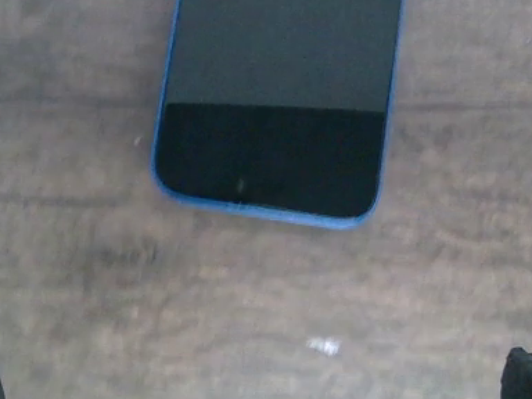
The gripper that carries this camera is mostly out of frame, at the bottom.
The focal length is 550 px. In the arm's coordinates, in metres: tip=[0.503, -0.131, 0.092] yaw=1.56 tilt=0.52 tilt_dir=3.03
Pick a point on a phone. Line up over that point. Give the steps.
Phone: at (275, 118)
Where the gripper would land: (237, 320)
Error right in the image ≈ 0.012 m
Error up in the image ≈ 0.063 m
Image right, in the arm's axes = (cos(yaw), sin(yaw)) = (cos(1.56), sin(1.56)) = (0.011, 1.000)
Image up, in the arm's axes = (-sin(yaw), cos(yaw)) = (-1.000, 0.011)
Move = error right × image right + error up × image up = 0.012 × (0.011, 1.000) + 0.063 × (-1.000, 0.011) = (-0.063, 0.013) m
Goal = tip + move = (0.503, -0.131) + (-0.063, 0.013) = (0.440, -0.118) m
Length of the move = √((-0.063)² + 0.013²) = 0.064 m
Already lined up (within 0.02 m)? 0.064 ≥ 0.02, so no
